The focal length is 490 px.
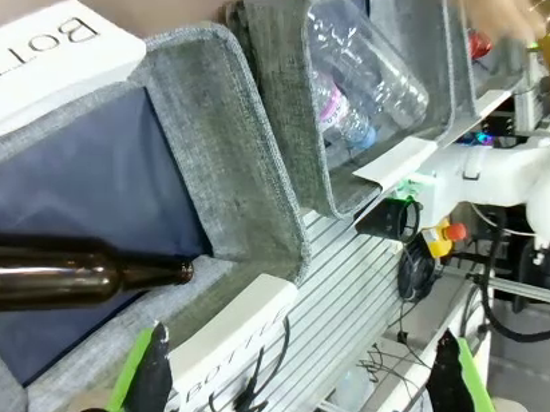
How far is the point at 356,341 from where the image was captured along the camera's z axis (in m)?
0.99

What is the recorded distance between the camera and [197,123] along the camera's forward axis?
400 millimetres

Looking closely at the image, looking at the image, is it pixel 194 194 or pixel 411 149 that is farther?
pixel 411 149

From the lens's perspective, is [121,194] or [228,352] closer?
[228,352]

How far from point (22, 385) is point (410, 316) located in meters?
1.03

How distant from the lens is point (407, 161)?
0.56 meters

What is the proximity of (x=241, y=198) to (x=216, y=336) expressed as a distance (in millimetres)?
123

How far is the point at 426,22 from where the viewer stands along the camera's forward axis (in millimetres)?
582

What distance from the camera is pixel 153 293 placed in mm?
412

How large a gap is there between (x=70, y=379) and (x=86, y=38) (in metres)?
0.26

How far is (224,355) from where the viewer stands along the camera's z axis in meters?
0.35

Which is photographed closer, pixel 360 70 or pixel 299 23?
pixel 299 23

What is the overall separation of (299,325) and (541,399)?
111.26 inches

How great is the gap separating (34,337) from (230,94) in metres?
0.24

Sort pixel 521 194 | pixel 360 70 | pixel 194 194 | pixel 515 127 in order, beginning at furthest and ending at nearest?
pixel 515 127 > pixel 521 194 > pixel 360 70 > pixel 194 194

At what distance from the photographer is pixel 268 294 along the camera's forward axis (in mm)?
386

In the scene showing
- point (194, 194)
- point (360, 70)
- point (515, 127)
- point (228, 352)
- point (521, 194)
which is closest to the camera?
point (228, 352)

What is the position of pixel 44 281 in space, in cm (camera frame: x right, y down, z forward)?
(-15.7, 5.0, 30.2)

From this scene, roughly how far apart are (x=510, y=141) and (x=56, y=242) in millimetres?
1860

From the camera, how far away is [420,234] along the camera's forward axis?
3.616 feet

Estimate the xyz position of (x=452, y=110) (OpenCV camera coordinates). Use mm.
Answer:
(239, -130, 615)

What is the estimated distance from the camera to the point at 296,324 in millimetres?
825

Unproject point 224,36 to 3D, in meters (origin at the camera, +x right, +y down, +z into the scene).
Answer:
(-0.036, -0.121, 0.331)
